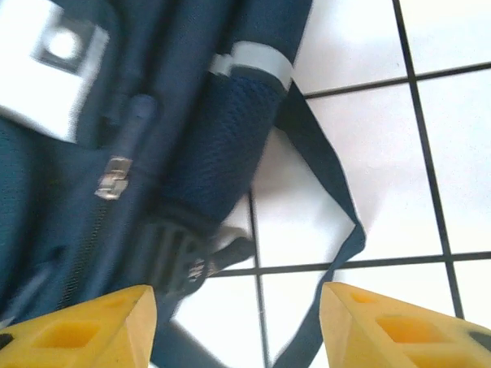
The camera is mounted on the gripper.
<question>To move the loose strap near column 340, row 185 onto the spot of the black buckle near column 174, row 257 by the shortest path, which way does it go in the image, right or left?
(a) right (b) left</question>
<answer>b</answer>
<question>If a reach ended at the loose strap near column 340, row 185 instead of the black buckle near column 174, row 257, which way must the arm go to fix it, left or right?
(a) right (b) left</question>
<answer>b</answer>
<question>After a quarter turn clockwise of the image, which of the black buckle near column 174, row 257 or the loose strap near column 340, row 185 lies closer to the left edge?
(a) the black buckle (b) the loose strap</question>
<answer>a</answer>
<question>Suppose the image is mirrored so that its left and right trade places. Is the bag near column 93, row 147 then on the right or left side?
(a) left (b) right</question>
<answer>b</answer>
